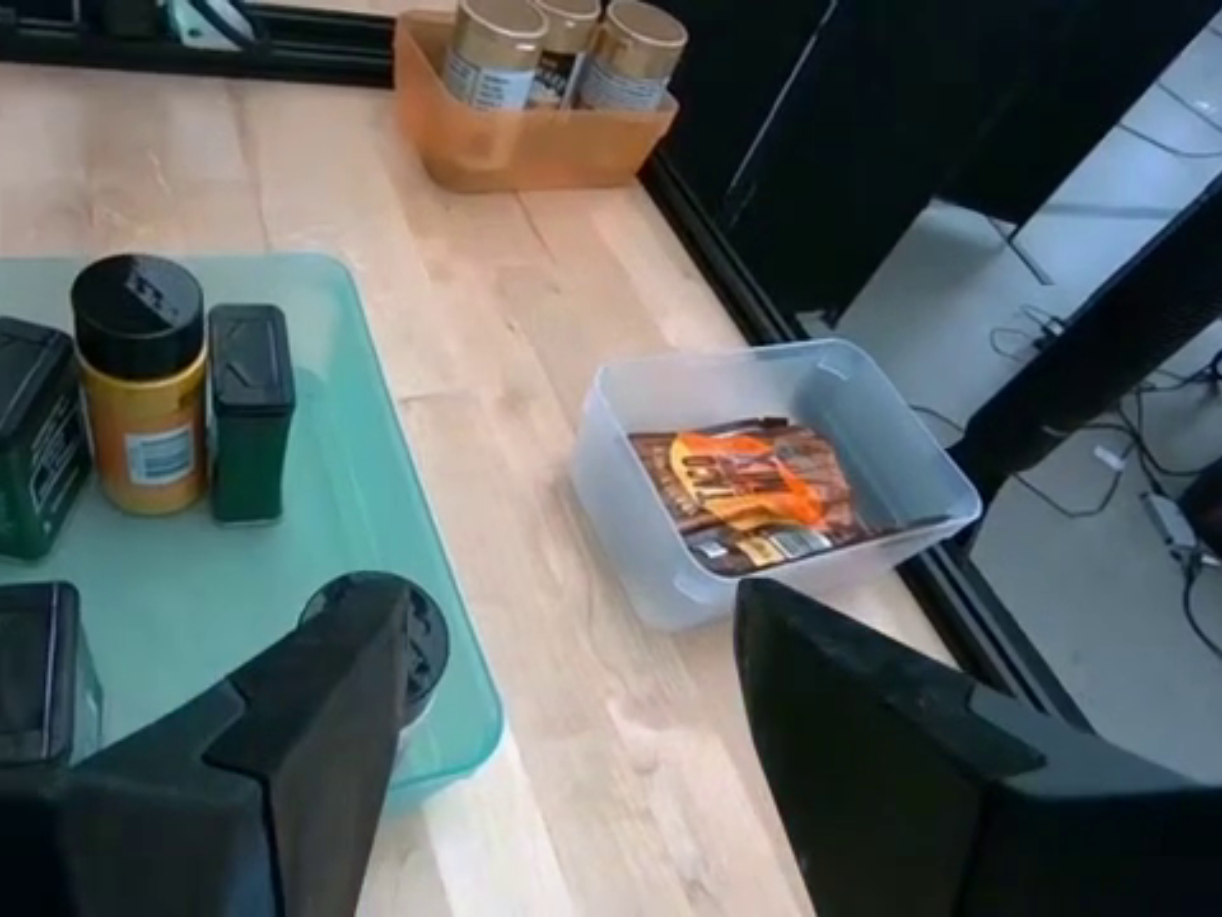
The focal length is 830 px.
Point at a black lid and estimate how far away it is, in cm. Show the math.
Location: (136, 291)
Edge pixels: (138, 255), (138, 380)
Size in the image = 380 - 255 = 125 px
True size ≈ 4.7 cm
Depth = focal length · true size / size in the image = 830 · 4.7 / 125 = 31.2 cm
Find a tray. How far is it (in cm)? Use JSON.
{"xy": [197, 587], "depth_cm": 35.0}
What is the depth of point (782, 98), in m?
1.493
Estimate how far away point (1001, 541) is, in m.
1.810
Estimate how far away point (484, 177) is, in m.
0.568
